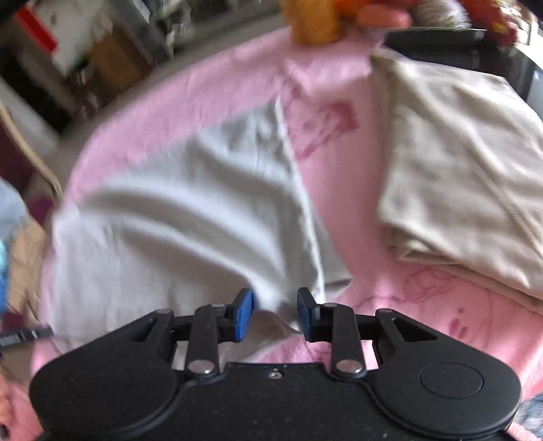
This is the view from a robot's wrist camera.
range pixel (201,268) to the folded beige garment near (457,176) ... 221 mm
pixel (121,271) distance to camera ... 251 mm
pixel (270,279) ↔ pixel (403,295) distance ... 97 mm
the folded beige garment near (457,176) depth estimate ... 148 mm
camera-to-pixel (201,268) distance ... 213 mm
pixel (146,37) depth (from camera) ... 1477 mm
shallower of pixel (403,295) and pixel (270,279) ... Pixel (403,295)
